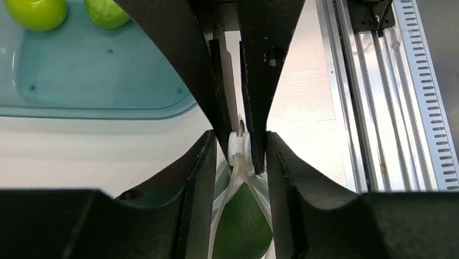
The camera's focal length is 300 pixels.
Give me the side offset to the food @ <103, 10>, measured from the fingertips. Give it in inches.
8 to the left
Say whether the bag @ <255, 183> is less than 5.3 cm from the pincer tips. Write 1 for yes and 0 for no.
1
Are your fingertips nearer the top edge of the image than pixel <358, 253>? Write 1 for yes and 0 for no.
1
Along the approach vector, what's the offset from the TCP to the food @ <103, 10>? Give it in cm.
30
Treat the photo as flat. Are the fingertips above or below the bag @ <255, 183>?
above
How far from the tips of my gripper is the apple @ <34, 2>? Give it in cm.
45
